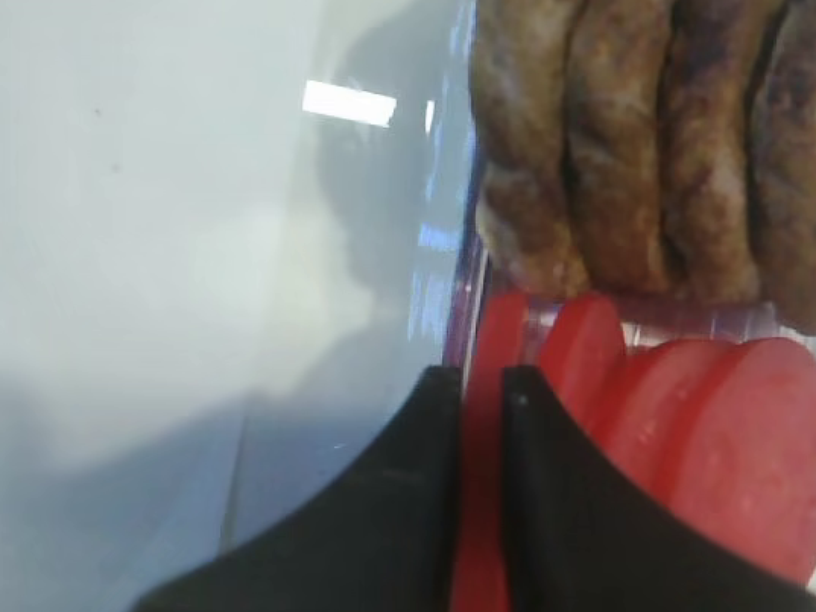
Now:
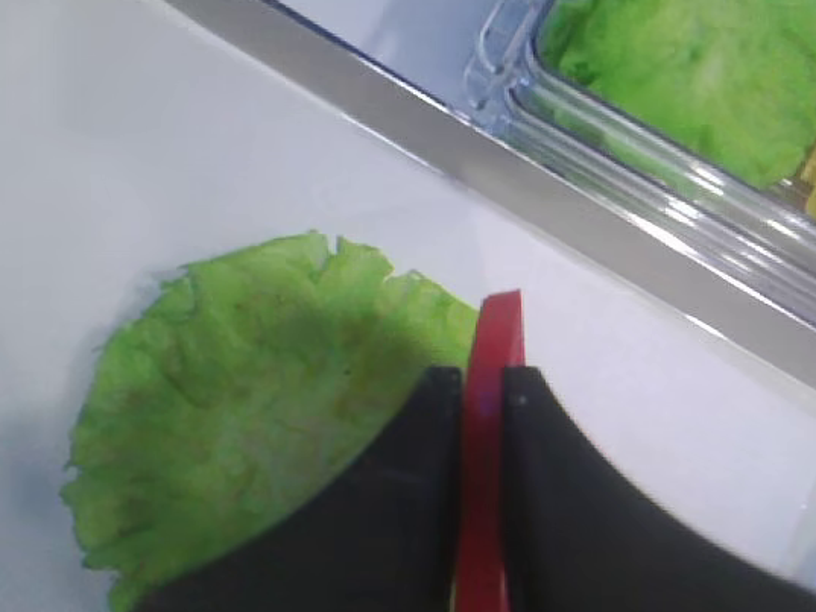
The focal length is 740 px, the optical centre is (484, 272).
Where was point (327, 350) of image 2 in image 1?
out of view
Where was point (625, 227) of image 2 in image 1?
out of view
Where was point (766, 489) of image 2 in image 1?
out of view
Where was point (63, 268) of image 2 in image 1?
out of view
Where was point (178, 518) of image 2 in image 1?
out of view
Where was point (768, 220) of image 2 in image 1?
out of view
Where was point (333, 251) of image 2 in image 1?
out of view
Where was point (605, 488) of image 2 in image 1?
on the gripper
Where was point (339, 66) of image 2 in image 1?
out of view
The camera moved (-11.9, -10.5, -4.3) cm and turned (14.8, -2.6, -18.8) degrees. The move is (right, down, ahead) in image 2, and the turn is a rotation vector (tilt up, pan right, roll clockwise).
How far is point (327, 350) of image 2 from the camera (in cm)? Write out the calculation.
Match in image 1: out of view, so can't triangulate
Estimated depth ≈ 20.2 cm
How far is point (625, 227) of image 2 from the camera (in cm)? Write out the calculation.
Match in image 1: out of view, so can't triangulate
Estimated depth ≈ 22.7 cm
